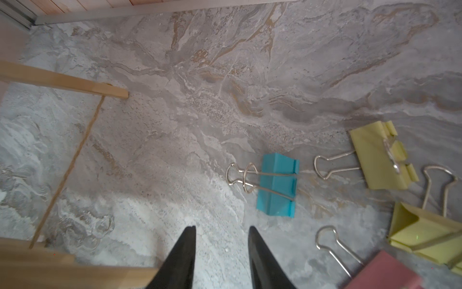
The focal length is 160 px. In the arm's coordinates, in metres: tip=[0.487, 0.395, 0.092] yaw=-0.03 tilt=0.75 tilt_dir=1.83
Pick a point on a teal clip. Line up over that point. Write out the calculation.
Teal clip: pixel (278, 185)
Spot straight below the gripper: (241, 215)
Offset right in the picture ≈ 0.036 m
Offset up in the picture ≈ 0.027 m
Picture right, in the arm's axes = (cos(yaw), sin(yaw)) = (cos(-0.03), sin(-0.03)) = (1.000, -0.030)
Picture up, in the arm's axes = (-sin(yaw), cos(yaw)) = (0.030, 1.000)
Move = offset right × picture right + offset up × picture up = 0.036 × (1.000, -0.030) + 0.027 × (0.030, 1.000) = (0.037, 0.026) m
Goal = tip + move = (0.487, 0.395) + (0.037, 0.026) = (0.524, 0.421) m
Distance to move = √(0.037² + 0.026²) = 0.045 m
Already lined up (within 0.02 m)? 0.045 ≥ 0.02, so no
